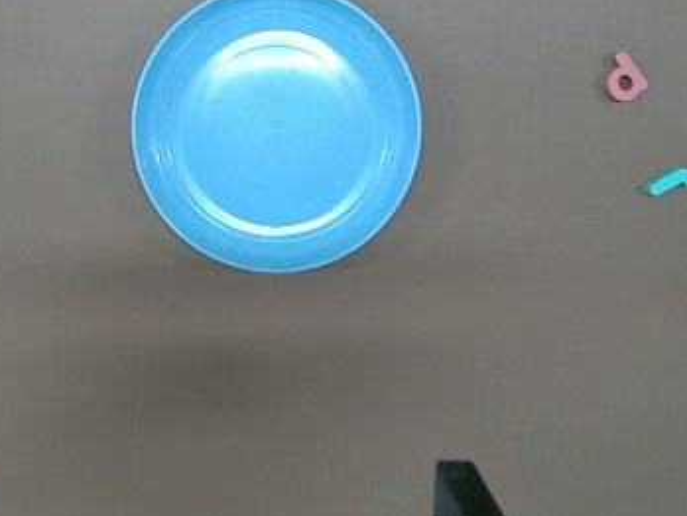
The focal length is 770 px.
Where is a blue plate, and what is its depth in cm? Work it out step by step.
Position in the image: (278, 103)
Edge pixels: (174, 26), (377, 229)
Apparent size = √((377 - 174)² + (229 - 26)²) = 287 px
Physical size ≈ 19.7 cm
Distance = focal length × physical size / apparent size = 770 × 19.7 / 287 = 52.9 cm
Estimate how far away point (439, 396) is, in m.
0.569
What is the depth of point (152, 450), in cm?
57.3
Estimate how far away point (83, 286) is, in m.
0.559
